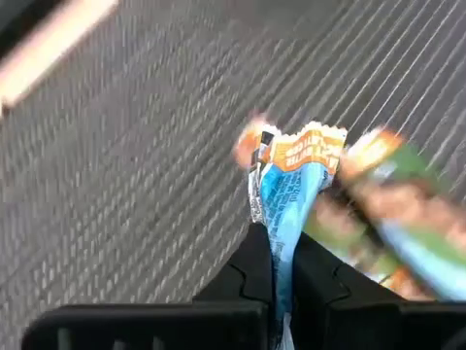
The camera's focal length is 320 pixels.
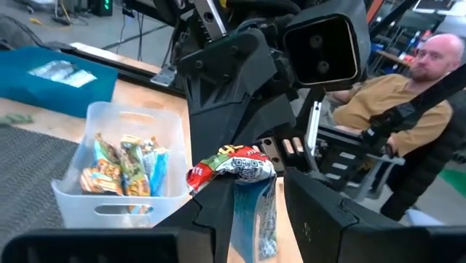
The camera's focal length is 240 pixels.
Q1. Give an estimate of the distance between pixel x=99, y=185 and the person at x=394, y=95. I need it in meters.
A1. approx. 1.461 metres

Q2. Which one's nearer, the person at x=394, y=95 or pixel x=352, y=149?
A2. pixel x=352, y=149

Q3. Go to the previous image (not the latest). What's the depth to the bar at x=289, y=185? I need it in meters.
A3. approx. 0.100 metres

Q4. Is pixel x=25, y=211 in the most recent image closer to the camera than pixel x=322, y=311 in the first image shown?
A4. no

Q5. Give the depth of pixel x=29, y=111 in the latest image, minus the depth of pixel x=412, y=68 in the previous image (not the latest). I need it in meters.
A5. 0.245 metres

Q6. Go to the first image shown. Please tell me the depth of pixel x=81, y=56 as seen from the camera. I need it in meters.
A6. approx. 0.211 metres

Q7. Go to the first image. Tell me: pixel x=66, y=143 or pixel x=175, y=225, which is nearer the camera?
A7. pixel x=175, y=225

